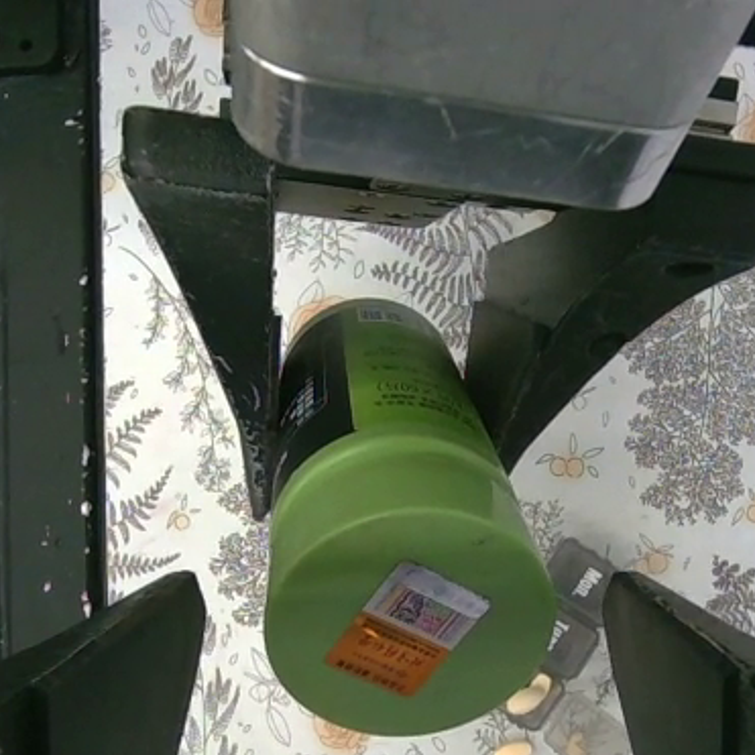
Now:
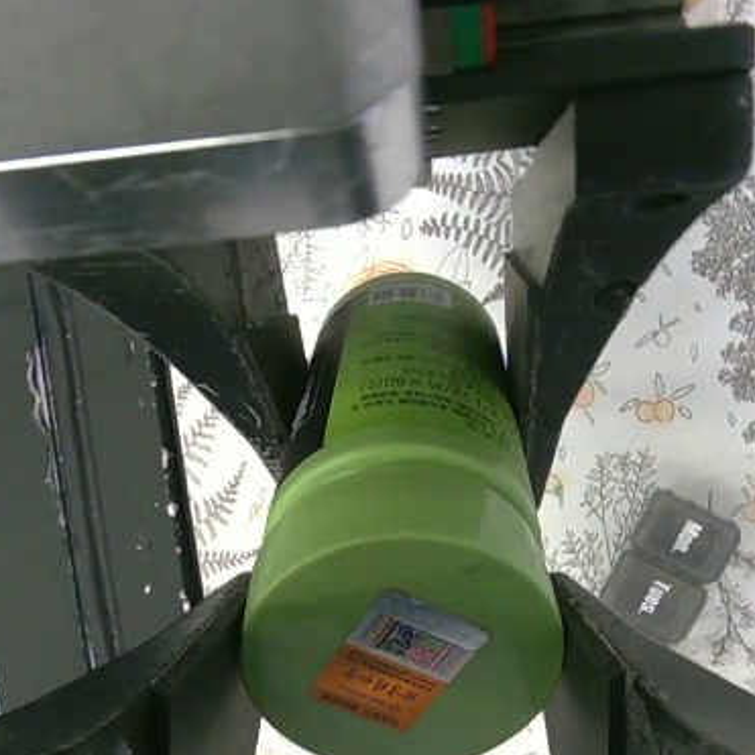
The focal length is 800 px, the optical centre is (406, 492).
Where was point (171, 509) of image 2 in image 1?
[85, 508]
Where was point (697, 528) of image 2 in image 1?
[597, 575]
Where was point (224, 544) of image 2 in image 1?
[137, 549]
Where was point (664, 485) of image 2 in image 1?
[569, 534]
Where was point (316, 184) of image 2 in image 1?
[585, 182]
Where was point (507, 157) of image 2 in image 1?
[459, 220]
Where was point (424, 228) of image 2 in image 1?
[375, 272]
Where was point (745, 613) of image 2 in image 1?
hidden
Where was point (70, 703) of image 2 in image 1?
on the gripper
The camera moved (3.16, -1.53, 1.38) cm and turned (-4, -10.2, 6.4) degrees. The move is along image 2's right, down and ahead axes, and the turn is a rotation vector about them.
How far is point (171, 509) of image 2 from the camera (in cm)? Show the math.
Match in image 1: (85, 508)
Lens distortion: small
Without the rotation = (85, 508) rotated by (4, 10.2, -6.4) degrees = (241, 479)
Parallax in x = 241 - 171 = 70 px
Pixels from centre = 241 - 406 = -165 px
Depth = (focal length · move right - pixels from centre · move ahead) / parallax = (800 · 3.16 - (-165) · 1.38) / 70 = (2528 - (-227.7)) / 70 = 2755.7 / 70 = 39.4 cm
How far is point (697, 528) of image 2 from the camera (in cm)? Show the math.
Match in image 1: (597, 575)
Lens distortion: small
Without the rotation = (597, 575) rotated by (4, 10.2, -6.4) degrees = (760, 491)
Parallax in x = 760 - 697 = 63 px
Pixels from centre = 760 - 406 = 354 px
Depth = (focal length · move right - pixels from centre · move ahead) / parallax = (800 · 3.16 - 354 · 1.38) / 63 = (2528 - 488.52) / 63 = 2039.48 / 63 = 32.4 cm
